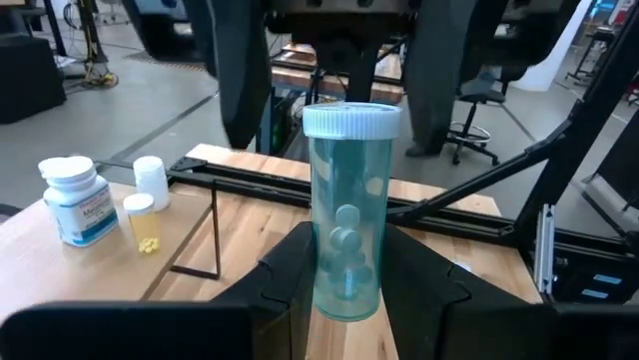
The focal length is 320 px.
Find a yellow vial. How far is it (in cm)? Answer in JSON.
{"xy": [138, 203], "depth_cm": 31.5}
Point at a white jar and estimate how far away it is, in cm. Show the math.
Pixel: (78, 200)
Edges: (66, 158), (91, 244)
Size in the image = √((91 − 66)² + (244 − 158)²) = 90 px
True size ≈ 9.2 cm
Distance = focal length × true size ÷ size in the image = 320 × 9.2 ÷ 90 = 32.7 cm
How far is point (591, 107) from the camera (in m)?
0.467
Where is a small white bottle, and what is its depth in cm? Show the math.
Pixel: (150, 171)
Edges: (146, 156), (156, 210)
Size in the image = √((156 − 146)² + (210 − 156)²) = 55 px
True size ≈ 6.6 cm
Distance = focal length × true size ÷ size in the image = 320 × 6.6 ÷ 55 = 38.4 cm
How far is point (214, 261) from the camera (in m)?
0.533
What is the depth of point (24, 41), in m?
2.601
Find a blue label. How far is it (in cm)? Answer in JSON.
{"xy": [613, 280], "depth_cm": 61.1}
